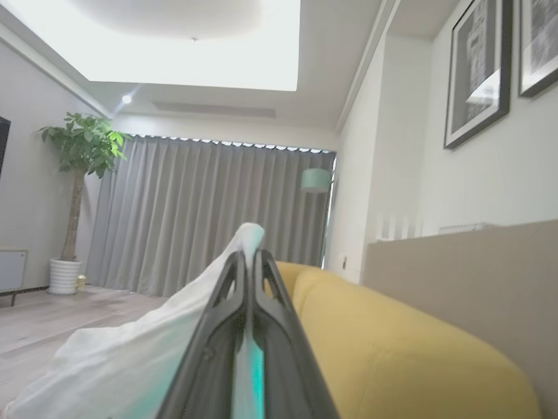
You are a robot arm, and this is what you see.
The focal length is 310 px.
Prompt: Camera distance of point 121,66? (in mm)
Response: 3005 millimetres

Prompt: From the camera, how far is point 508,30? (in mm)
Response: 1200 millimetres

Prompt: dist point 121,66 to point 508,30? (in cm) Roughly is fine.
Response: 309 centimetres

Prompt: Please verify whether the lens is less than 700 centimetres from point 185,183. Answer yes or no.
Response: Yes

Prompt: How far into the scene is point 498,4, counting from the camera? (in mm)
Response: 1252 millimetres

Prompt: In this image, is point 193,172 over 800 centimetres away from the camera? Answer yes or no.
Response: No

